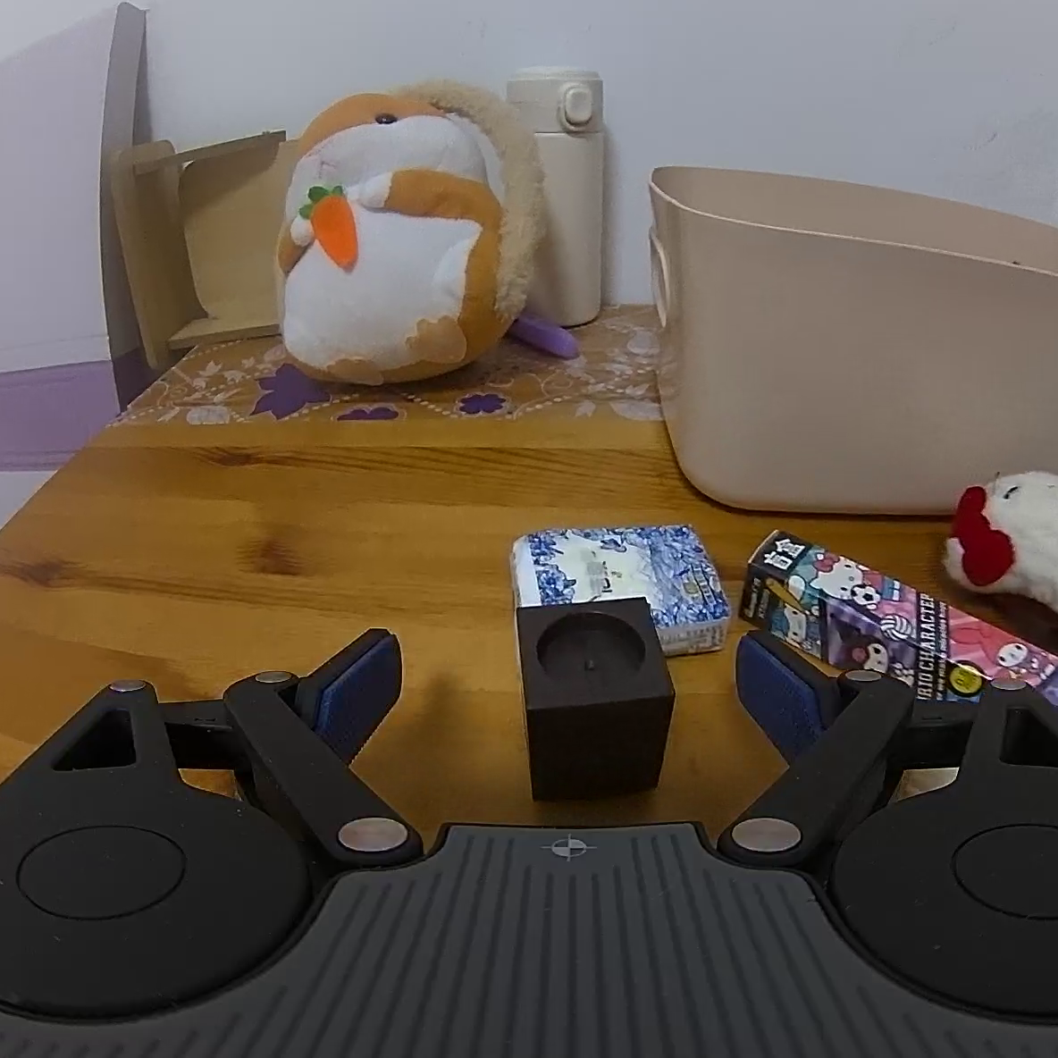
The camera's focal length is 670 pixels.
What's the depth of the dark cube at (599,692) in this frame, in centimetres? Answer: 13.8cm.
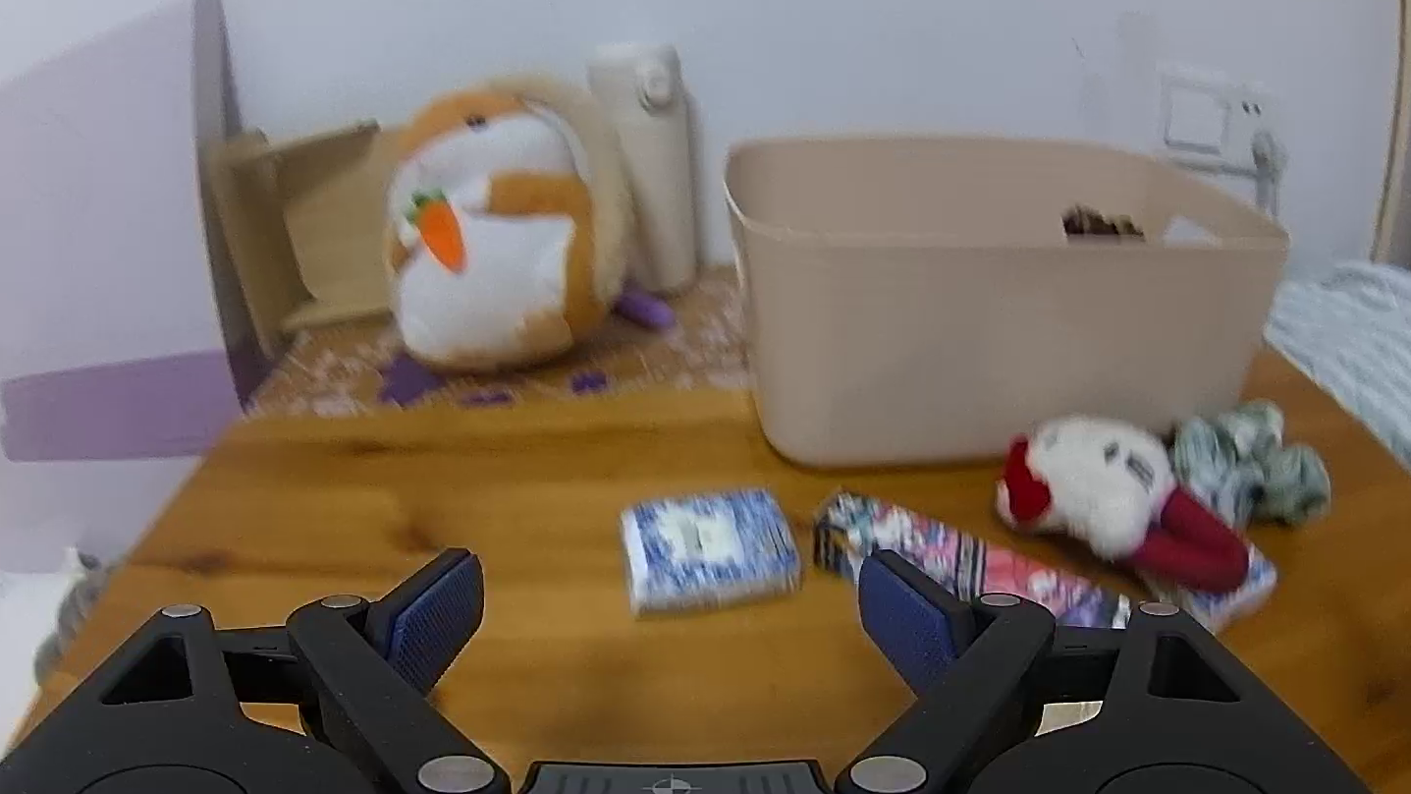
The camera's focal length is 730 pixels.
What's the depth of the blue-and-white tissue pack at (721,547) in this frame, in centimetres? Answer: 27.8cm.
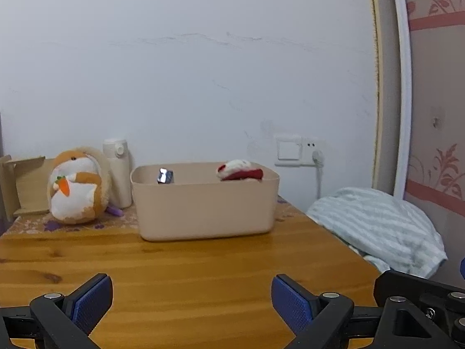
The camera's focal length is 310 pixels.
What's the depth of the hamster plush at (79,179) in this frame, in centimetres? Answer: 65.0cm.
